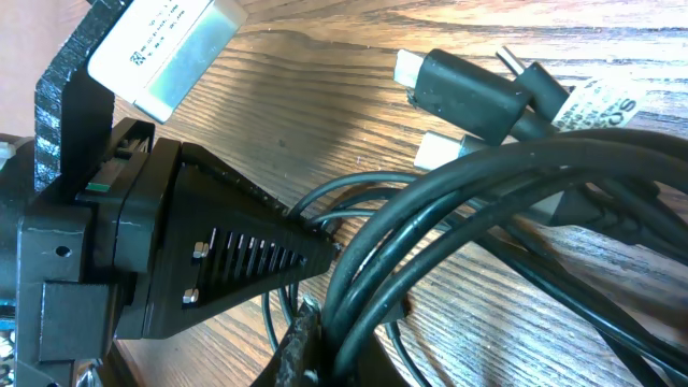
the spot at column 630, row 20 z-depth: 9.5 cm
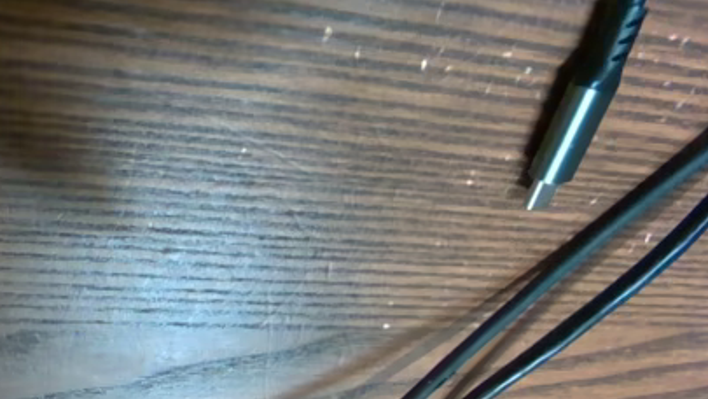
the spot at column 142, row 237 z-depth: 11.4 cm
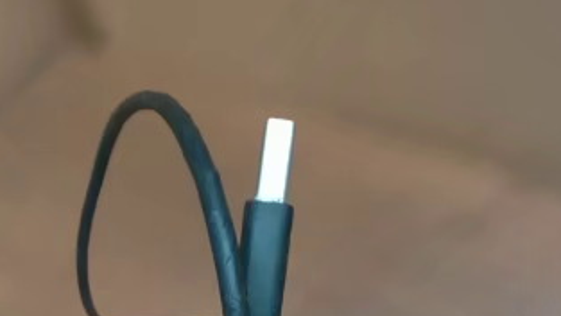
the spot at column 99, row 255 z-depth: 49.5 cm
